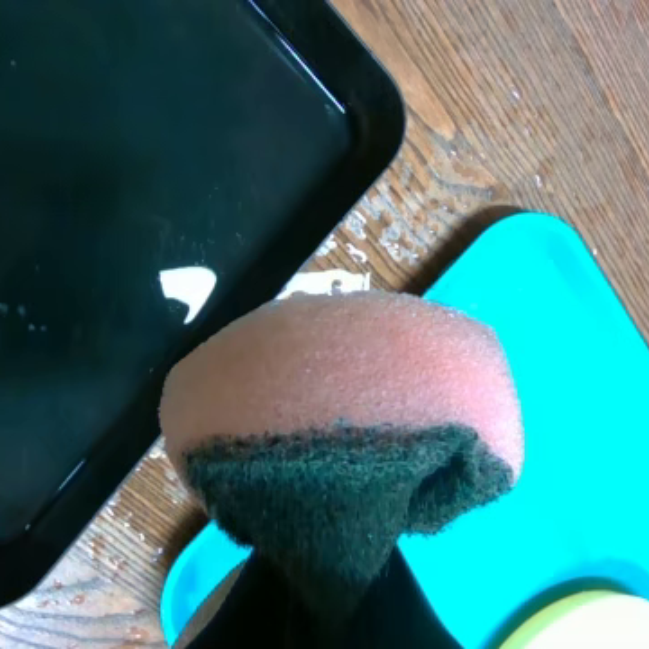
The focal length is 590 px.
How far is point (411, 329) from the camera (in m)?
0.08
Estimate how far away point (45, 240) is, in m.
0.24
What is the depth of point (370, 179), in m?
0.25
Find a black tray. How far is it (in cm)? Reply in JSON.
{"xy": [20, 152], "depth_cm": 23.0}
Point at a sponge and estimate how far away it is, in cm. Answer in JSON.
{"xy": [341, 406], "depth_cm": 6.9}
